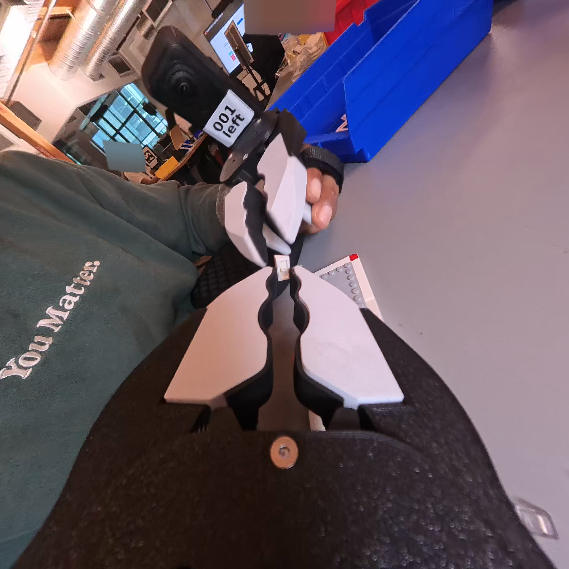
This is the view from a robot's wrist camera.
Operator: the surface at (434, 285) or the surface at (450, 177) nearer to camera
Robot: The surface at (434, 285)
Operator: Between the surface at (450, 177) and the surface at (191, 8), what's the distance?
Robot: About 6750 mm
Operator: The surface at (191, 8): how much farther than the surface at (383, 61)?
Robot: About 4121 mm
